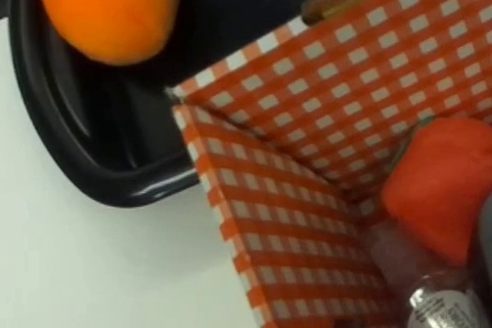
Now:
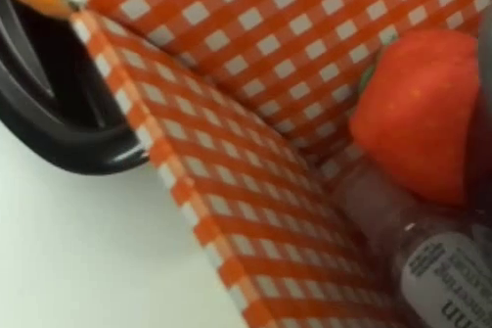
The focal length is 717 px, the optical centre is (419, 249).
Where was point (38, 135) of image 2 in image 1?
[74, 167]
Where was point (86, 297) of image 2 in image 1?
[102, 295]
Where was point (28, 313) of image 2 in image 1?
[57, 300]
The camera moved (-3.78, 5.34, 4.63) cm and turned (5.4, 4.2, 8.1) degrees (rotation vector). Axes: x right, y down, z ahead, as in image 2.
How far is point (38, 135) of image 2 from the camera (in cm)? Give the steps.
Same point in image 1: (74, 167)
Lens distortion: small
Without the rotation = (74, 167) rotated by (-5.4, -4.2, -8.1) degrees = (4, 288)
Disparity in y = 288 - 135 = 153 px
Pixels from centre = 288 - 249 = 39 px
Depth = (focal length * move down - pixels from centre * move ahead) / disparity = (717 * 5.34 - 39 * 4.63) / 153 = (3828.78 - 180.57) / 153 = 3648.21 / 153 = 23.8 cm
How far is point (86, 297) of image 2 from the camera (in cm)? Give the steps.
Same point in image 1: (102, 295)
Lens distortion: small
Without the rotation = (102, 295) rotated by (-5.4, -4.2, -8.1) degrees = (47, 417)
Disparity in y = 417 - 297 = 120 px
Pixels from centre = 417 - 249 = 168 px
Depth = (focal length * move down - pixels from centre * move ahead) / disparity = (717 * 5.34 - 168 * 4.63) / 120 = (3828.78 - 777.84) / 120 = 3050.94 / 120 = 25.4 cm
